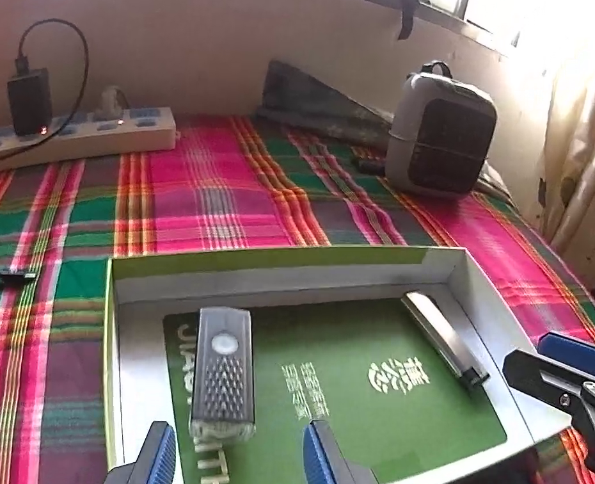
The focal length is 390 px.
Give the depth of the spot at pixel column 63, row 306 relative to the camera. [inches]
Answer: 7.8 in
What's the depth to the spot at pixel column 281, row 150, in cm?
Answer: 43.5 cm
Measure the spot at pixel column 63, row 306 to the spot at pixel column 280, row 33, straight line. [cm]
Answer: 41.4 cm
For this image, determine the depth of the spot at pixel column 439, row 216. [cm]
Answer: 39.3 cm
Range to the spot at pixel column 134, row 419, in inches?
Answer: 6.1 in
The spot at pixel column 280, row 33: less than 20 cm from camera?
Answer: No
